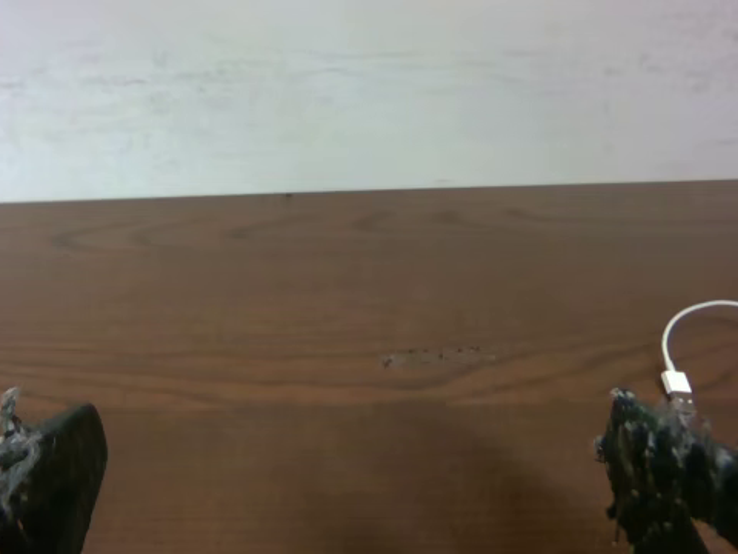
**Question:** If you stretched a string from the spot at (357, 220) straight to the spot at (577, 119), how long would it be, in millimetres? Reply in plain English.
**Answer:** A straight line from the spot at (357, 220) to the spot at (577, 119) would be 270 millimeters long.

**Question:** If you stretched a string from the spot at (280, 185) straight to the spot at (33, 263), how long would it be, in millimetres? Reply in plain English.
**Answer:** A straight line from the spot at (280, 185) to the spot at (33, 263) would be 276 millimeters long.

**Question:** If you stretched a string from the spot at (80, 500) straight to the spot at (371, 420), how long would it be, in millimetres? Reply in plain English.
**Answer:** A straight line from the spot at (80, 500) to the spot at (371, 420) would be 241 millimeters long.

